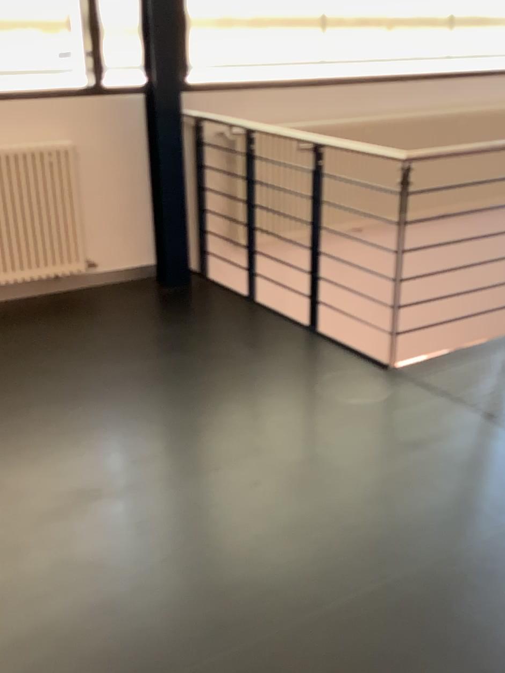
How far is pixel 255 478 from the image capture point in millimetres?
3028

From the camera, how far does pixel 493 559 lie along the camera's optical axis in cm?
254

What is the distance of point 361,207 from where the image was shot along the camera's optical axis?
4177 millimetres

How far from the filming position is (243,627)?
2275 millimetres

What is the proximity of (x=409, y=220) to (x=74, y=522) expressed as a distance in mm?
2117

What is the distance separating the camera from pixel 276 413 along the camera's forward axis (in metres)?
3.52

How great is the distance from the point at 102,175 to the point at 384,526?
3089 mm

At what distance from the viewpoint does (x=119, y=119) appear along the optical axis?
16.6 feet

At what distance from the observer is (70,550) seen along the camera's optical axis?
2.62 meters

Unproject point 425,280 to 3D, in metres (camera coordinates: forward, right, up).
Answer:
(4.07, 0.84, 0.27)

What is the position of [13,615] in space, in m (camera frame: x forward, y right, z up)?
(2.34, -0.66, -0.77)

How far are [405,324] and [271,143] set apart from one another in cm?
129

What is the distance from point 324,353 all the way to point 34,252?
1.84 m

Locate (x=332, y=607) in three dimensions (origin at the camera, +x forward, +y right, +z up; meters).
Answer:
(2.35, 0.23, -0.77)

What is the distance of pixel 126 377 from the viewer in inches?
153

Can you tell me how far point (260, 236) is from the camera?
4826mm
